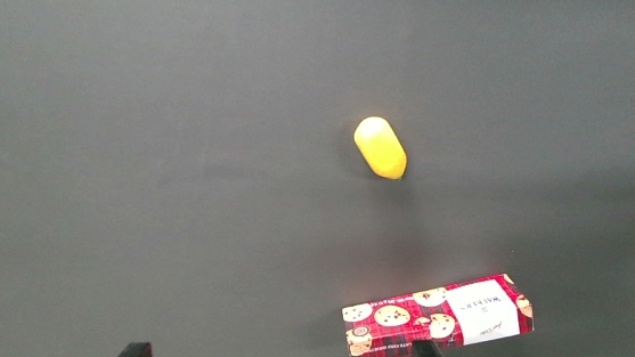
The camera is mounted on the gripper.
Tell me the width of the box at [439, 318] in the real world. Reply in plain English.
In reality, the box at [439, 318] is 77mm wide.
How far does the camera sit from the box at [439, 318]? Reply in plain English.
The depth at the box at [439, 318] is 578mm.
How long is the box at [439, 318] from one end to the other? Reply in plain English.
Measured end to end, the box at [439, 318] is approximately 241mm.
